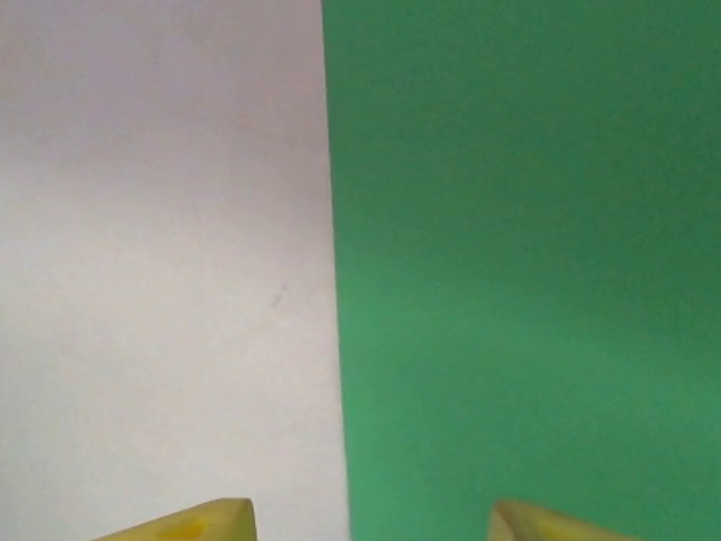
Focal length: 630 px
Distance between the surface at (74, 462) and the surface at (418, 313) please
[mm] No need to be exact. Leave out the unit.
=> 156
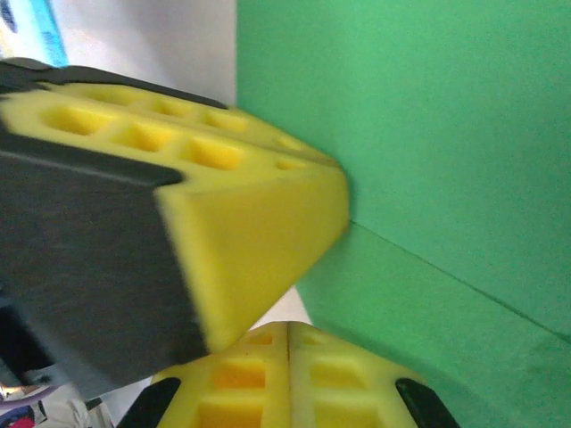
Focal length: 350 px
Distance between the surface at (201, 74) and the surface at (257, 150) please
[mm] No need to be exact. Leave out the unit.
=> 51
